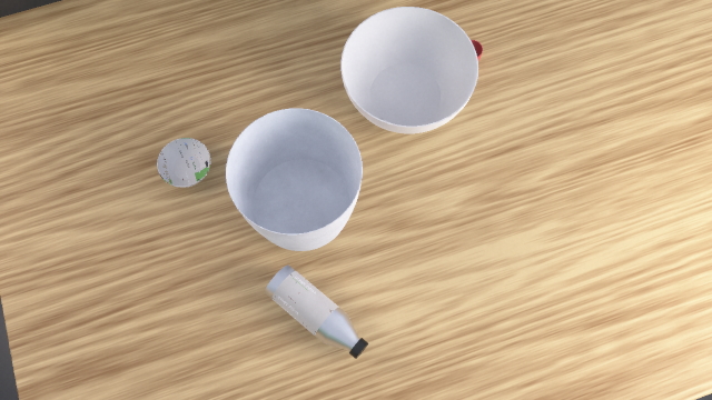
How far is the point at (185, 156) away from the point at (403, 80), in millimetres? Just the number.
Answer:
394
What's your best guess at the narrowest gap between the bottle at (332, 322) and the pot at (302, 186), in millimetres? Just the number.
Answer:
26
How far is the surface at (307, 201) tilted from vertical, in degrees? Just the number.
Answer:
90
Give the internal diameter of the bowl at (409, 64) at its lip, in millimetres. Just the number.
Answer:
215
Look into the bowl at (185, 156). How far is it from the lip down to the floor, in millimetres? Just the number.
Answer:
22
